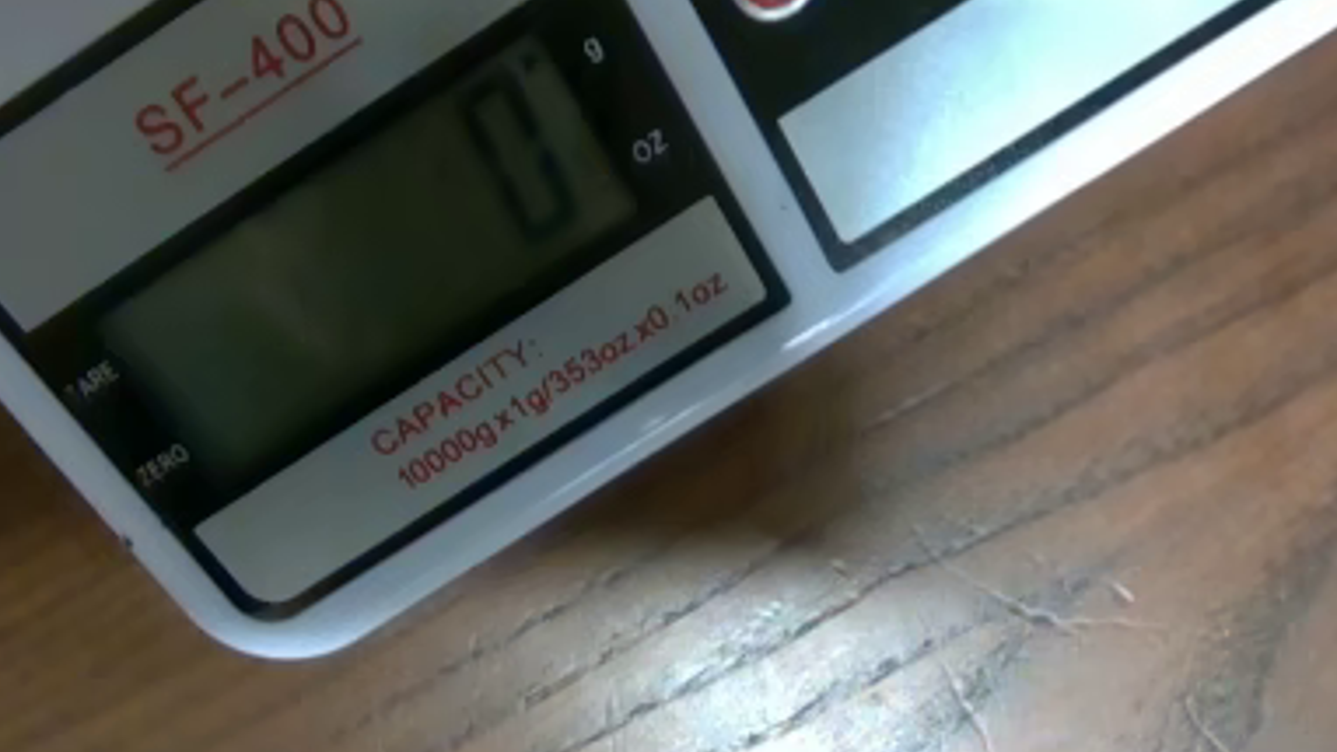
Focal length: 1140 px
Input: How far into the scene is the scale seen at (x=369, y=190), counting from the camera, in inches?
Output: 4.4 in
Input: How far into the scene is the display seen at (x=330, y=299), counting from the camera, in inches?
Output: 4.5 in
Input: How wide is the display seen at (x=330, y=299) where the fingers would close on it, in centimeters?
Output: 2.1 cm
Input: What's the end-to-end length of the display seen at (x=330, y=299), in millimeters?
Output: 52 mm
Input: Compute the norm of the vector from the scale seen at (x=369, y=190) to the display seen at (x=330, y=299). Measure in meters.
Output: 0.011 m
